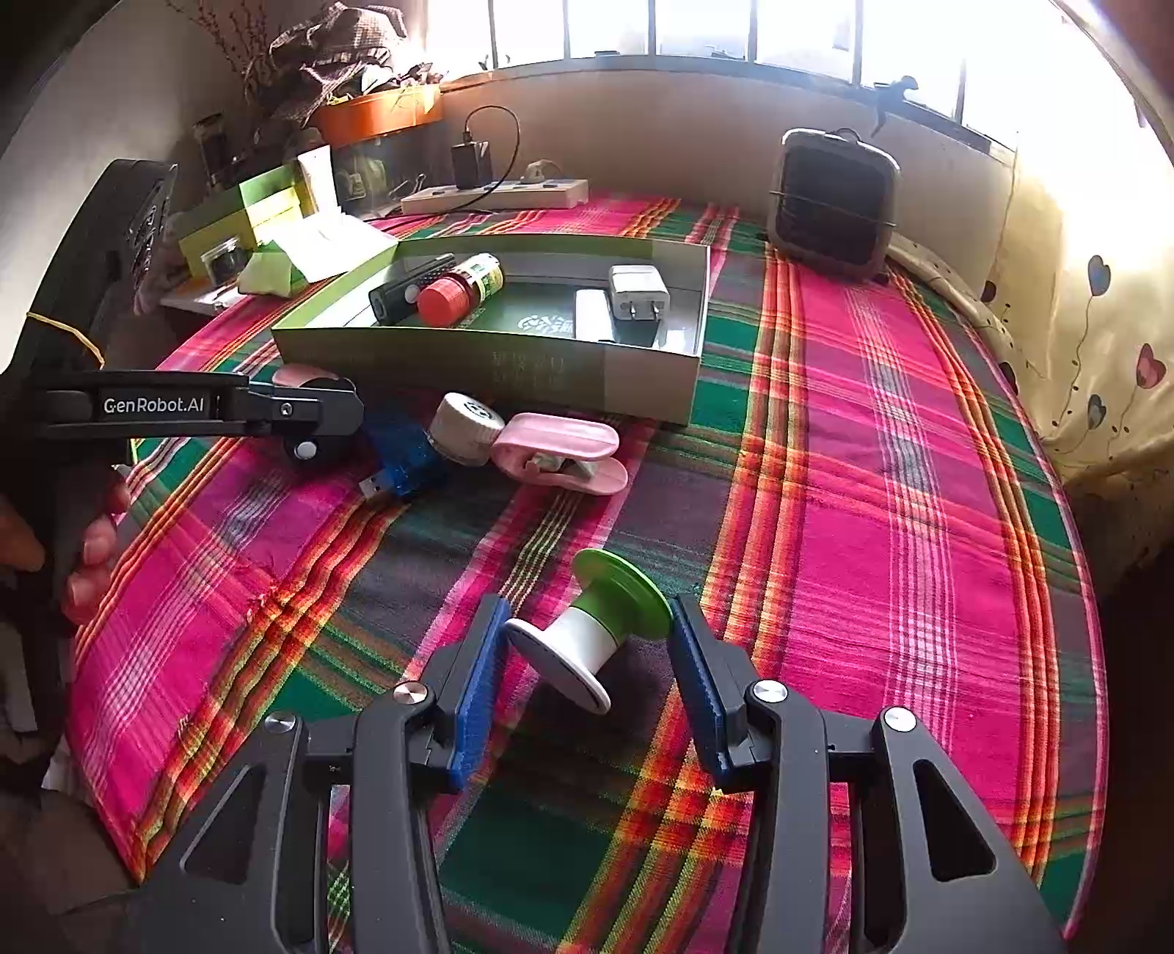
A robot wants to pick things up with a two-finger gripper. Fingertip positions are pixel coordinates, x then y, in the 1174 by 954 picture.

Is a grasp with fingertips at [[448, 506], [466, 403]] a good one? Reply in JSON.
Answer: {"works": true}

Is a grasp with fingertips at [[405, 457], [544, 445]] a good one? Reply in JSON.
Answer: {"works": false, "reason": "too_narrow"}

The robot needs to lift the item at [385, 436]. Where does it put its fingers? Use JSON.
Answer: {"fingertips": [[441, 506], [499, 406]]}

